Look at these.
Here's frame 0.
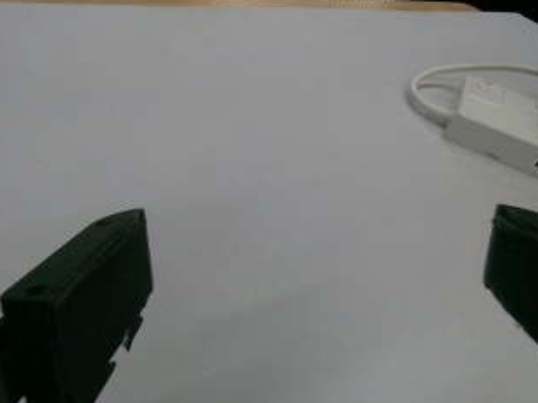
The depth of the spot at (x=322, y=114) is 293 mm.
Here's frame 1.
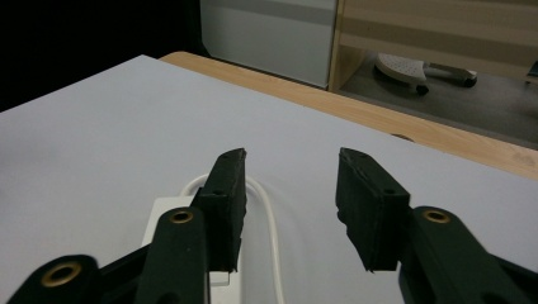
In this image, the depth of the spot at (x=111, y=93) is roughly 475 mm.
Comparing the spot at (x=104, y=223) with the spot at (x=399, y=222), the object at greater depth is the spot at (x=104, y=223).
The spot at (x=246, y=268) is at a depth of 241 mm.
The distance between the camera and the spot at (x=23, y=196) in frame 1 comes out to 305 mm.
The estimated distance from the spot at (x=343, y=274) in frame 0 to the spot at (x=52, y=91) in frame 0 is 228 mm.
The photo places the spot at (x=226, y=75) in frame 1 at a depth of 556 mm.
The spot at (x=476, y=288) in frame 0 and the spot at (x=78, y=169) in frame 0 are 227 mm apart.
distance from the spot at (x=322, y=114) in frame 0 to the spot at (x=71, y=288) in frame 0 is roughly 257 mm
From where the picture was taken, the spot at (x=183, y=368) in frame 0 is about 148 mm away.
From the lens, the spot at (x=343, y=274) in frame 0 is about 191 mm away.
